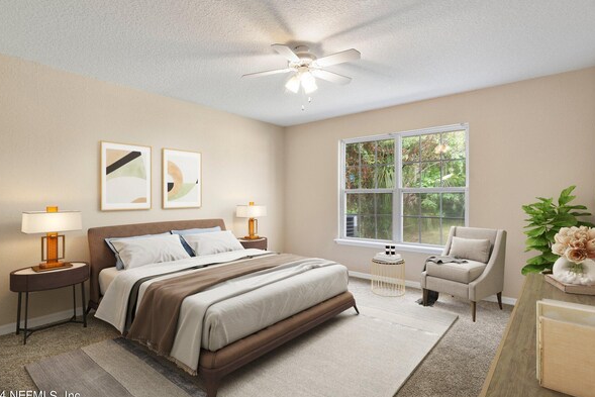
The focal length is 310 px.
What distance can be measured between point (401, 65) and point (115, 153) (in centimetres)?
354

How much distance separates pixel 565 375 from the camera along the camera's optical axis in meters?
0.90

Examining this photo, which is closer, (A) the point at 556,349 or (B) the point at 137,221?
(A) the point at 556,349

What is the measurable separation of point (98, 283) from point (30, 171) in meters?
1.37

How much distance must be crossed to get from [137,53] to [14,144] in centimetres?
159

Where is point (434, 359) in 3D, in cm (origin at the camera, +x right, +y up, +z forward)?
(115, -135, 263)

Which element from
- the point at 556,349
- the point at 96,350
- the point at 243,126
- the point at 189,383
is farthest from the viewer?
the point at 243,126

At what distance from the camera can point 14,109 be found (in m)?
3.12

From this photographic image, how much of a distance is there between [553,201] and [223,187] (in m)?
4.44

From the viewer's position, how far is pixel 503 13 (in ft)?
7.99

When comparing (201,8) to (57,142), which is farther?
(57,142)

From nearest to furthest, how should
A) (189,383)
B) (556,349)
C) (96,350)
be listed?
(556,349), (189,383), (96,350)

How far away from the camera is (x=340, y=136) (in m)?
5.48

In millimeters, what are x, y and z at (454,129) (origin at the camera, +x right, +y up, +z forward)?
(2191, 962, 4423)

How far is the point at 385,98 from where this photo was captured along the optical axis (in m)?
4.50

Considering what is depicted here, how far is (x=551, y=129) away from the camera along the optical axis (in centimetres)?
368

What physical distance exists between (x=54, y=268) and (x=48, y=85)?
1.96 meters

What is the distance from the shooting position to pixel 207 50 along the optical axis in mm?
2974

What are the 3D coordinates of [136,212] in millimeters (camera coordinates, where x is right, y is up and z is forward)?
(-2136, -189, 4113)

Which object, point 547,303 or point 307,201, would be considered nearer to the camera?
point 547,303

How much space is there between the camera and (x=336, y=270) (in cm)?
342

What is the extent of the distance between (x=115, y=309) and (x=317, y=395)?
2.08 m

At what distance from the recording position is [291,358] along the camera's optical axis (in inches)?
104
